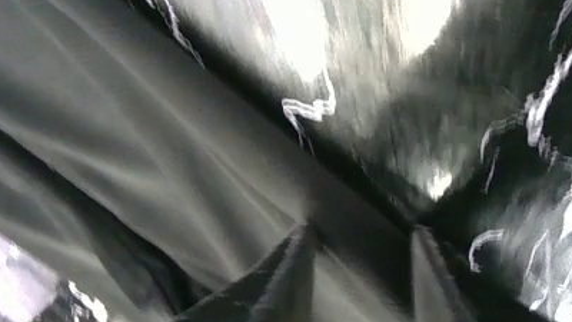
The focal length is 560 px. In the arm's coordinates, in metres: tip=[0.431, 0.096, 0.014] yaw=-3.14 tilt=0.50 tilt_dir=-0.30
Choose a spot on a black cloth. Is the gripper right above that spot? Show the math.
Black cloth: pixel (120, 99)
Where the gripper would land: (363, 231)
Error right in the picture ≈ -0.083 m
Error up in the picture ≈ 0.016 m
Picture right, in the arm's axes = (cos(yaw), sin(yaw)) = (cos(-3.14), sin(-3.14)) = (-1.000, -0.002)
Picture up, in the arm's axes = (-sin(yaw), cos(yaw)) = (0.002, -1.000)
Move = error right * picture right + error up * picture up = -0.083 * (-1.000, -0.002) + 0.016 * (0.002, -1.000) = (0.083, -0.016) m
Goal = tip + move = (0.431, 0.096) + (0.083, -0.016) = (0.514, 0.080) m
Length of the move = sqrt(0.083^2 + (-0.016)^2) = 0.085 m
Lined up (within 0.02 m)? 0.085 >= 0.02, so no
